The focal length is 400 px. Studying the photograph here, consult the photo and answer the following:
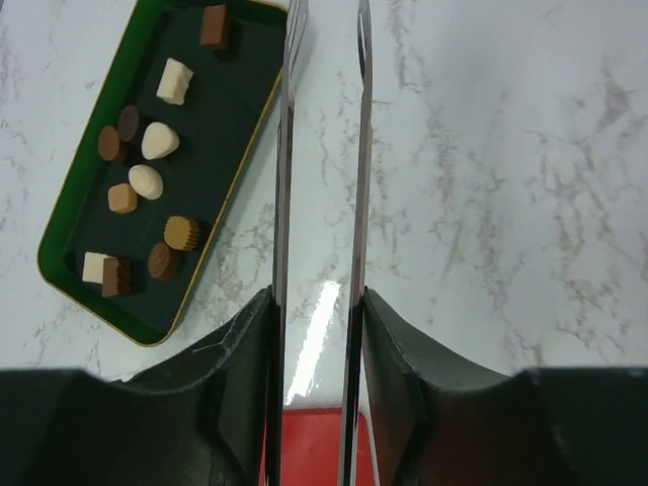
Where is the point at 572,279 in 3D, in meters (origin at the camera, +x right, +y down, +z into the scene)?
(0.169, 0.024, 0.265)

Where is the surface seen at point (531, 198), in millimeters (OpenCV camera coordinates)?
(147, -32, 277)

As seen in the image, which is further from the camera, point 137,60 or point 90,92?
point 90,92

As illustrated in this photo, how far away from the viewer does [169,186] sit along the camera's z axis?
1.223ft

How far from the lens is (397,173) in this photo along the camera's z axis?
1.012ft

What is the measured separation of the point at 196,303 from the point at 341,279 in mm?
137

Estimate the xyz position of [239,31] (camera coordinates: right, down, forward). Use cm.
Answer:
(-7.7, -19.7, 36.4)

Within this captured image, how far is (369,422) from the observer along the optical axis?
295 mm

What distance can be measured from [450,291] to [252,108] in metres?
0.229

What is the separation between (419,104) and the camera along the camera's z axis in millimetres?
308

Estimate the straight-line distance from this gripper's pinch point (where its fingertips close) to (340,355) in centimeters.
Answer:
17.6

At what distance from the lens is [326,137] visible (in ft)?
1.082

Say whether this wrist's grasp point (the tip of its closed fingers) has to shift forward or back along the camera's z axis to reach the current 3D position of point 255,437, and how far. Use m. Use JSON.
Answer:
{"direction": "back", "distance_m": 0.048}

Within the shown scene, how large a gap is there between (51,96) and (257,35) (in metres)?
0.258

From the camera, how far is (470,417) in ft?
0.152

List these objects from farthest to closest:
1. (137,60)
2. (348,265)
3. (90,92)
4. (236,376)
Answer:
(90,92)
(137,60)
(348,265)
(236,376)

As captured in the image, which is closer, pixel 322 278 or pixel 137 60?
pixel 322 278

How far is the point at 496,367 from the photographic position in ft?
0.902

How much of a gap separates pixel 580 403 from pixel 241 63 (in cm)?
38.5

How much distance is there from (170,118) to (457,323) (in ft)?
1.036

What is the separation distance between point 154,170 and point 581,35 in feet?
1.189

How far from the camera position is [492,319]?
278 millimetres

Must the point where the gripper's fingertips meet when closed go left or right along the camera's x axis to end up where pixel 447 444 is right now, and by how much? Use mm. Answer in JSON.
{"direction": "right", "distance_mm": 19}

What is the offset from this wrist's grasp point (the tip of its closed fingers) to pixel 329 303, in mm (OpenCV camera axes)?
(8, 27, 168)

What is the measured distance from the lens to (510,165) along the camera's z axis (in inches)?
11.15

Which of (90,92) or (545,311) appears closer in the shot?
(545,311)

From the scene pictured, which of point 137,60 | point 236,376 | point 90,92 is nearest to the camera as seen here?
point 236,376
